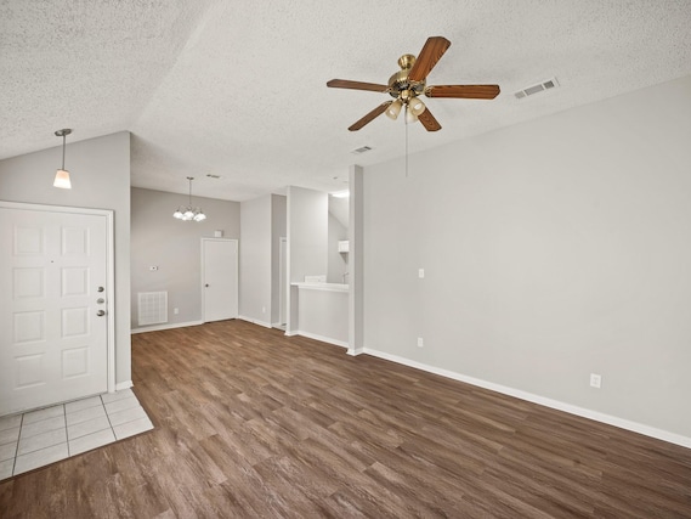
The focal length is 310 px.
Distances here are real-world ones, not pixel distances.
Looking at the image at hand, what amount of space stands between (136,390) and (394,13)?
168 inches

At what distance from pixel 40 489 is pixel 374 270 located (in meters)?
3.96

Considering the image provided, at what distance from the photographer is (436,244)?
161 inches

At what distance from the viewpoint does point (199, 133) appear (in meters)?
3.48

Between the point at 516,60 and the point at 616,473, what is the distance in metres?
3.01

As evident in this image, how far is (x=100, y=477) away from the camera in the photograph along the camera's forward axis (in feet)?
6.85

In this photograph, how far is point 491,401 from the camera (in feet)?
10.8

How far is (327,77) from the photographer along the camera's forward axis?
246 centimetres

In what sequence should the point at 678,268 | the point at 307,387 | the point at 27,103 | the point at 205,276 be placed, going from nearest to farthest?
the point at 27,103 < the point at 678,268 < the point at 307,387 < the point at 205,276

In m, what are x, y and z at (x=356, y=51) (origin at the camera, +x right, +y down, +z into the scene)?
(0.07, -1.44, 2.17)

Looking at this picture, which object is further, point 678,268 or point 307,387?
point 307,387

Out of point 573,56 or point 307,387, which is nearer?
point 573,56

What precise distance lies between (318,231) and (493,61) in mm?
4723

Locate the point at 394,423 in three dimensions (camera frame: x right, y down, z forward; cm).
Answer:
(43, 149, 285)

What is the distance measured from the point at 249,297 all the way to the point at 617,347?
6545 millimetres

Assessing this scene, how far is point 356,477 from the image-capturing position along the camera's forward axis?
2137mm

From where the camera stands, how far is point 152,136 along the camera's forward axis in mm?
3565

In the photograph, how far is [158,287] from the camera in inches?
252

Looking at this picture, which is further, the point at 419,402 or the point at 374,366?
the point at 374,366

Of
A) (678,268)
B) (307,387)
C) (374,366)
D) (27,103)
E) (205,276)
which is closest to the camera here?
(27,103)

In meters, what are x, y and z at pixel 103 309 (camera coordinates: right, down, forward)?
(-2.68, 0.55, 3.36)

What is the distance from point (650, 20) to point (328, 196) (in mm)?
5516

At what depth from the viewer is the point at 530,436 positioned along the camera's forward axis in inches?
105
